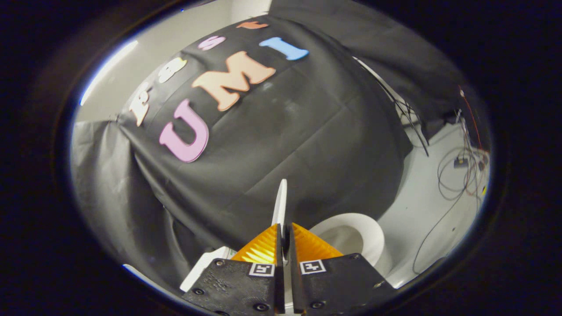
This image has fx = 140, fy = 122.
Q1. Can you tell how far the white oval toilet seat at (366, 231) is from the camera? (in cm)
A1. 24.1

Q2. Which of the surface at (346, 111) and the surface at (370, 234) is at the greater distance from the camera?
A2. surface at (346, 111)

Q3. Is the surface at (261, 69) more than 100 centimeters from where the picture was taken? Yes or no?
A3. No

